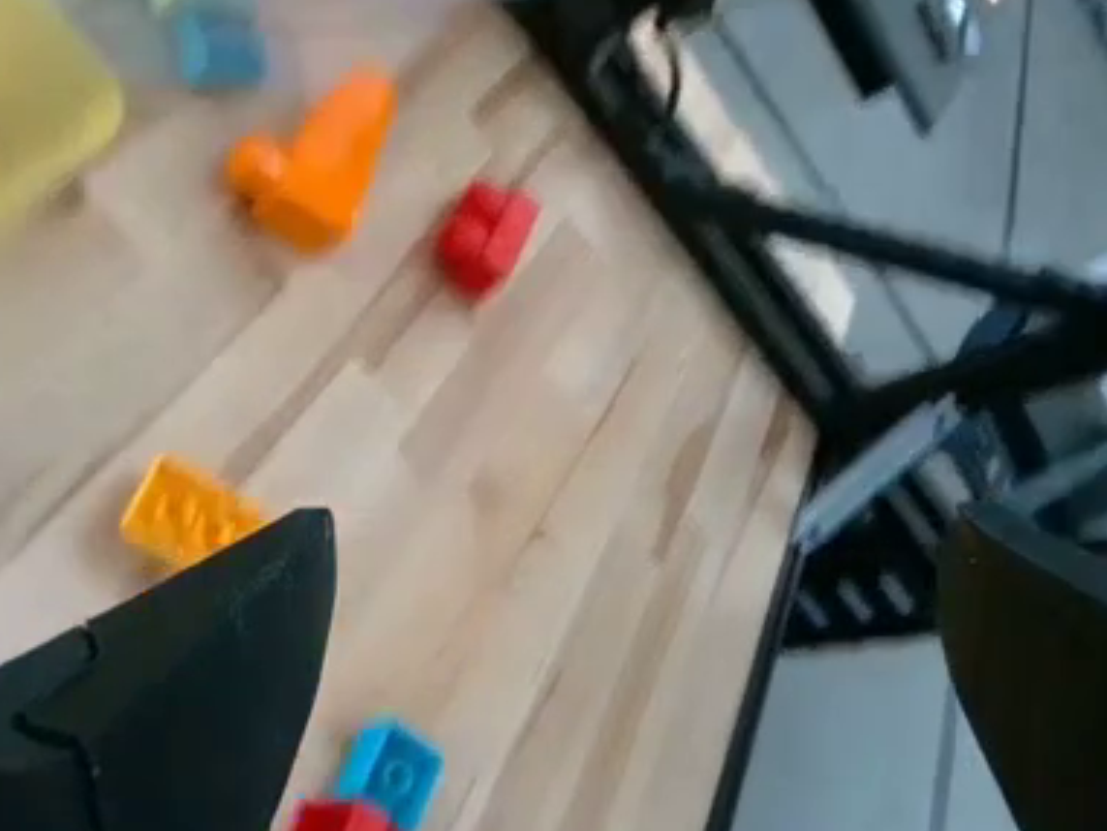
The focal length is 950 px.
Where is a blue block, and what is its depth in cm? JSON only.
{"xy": [393, 765], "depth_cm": 37.3}
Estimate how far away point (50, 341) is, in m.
0.347
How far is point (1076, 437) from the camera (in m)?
1.935
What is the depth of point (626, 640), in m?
0.513
